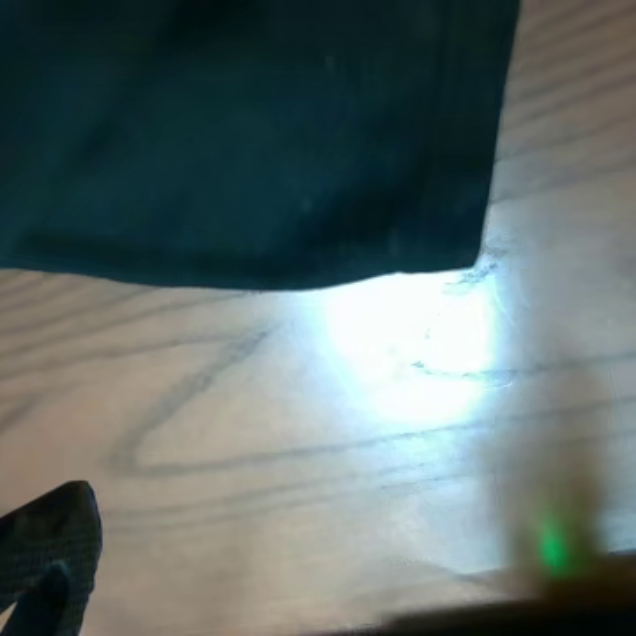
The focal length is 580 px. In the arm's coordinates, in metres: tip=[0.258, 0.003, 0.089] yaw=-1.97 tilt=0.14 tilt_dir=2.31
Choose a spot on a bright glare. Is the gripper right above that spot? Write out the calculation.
Bright glare: pixel (400, 336)
Going straight down, the gripper lands at: (397, 253)
Gap right in the image ~ 0.002 m
Gap up in the image ~ -0.034 m
Image right, in the arm's axes = (cos(yaw), sin(yaw)) = (cos(-1.97), sin(-1.97)) = (-0.389, -0.921)
Image up, in the arm's axes = (-sin(yaw), cos(yaw)) = (0.921, -0.389)
Move = gap right * image right + gap up * image up = 0.002 * (-0.389, -0.921) + (-0.034) * (0.921, -0.389) = (-0.032, 0.011) m
Target = tip + move = (0.258, 0.003) + (-0.032, 0.011) = (0.226, 0.014) m
Length of the move = sqrt((-0.032)**2 + 0.011**2) = 0.034 m
Lined up (within 0.02 m)? 0.034 >= 0.02, so no
